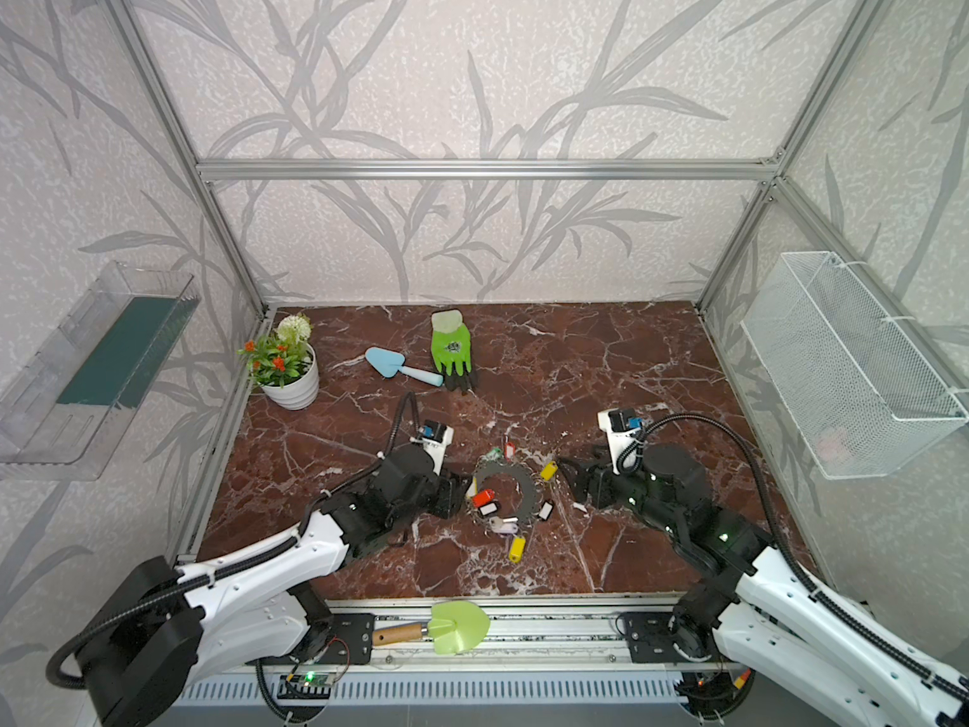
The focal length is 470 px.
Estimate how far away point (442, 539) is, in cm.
85.4
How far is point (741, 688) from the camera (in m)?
0.703
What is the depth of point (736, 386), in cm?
112.7
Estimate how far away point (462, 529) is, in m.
0.868
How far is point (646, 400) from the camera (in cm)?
104.8
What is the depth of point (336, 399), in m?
1.052
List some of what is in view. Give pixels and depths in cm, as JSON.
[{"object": "right wiring bundle", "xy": [709, 695], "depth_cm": 73.2}, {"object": "green work glove", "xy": [451, 342], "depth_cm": 113.6}, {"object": "potted flower plant", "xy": [282, 364], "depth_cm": 91.8}, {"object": "green shovel wooden handle", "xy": [452, 628], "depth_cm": 74.9}]
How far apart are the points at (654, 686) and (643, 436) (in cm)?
39.9
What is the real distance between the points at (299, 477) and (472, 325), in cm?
53.9
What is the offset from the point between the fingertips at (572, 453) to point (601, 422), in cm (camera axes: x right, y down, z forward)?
2.5, -6.5, -8.0
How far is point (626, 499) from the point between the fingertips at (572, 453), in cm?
13.1
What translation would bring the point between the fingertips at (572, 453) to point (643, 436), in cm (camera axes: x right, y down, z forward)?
7.1, -5.1, -11.9
